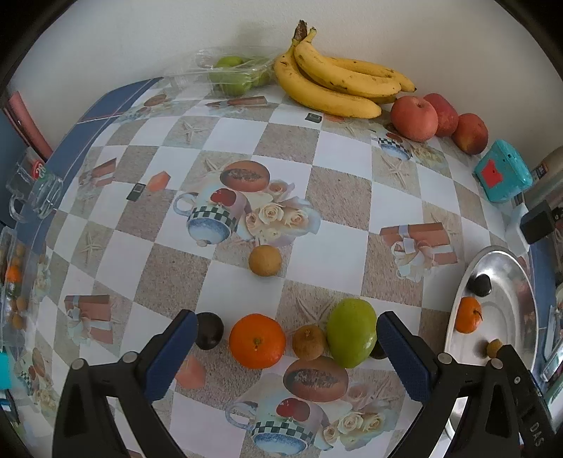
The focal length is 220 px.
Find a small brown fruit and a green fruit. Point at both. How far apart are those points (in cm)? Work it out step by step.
Small brown fruit: at (309, 341), depth ≈ 14.1 cm
Green fruit: at (351, 331), depth ≈ 13.5 cm
Difference across the image ≈ 3.0 cm
Depth difference = 14.1 - 13.5 = 0.6 cm
Total distance = √(difference across the image² + depth difference²) = √(3.0² + 0.6²) = 3.1 cm
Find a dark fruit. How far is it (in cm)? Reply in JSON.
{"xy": [209, 330], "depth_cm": 14.3}
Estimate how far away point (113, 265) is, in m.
0.176
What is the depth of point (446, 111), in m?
0.224
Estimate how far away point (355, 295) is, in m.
0.177
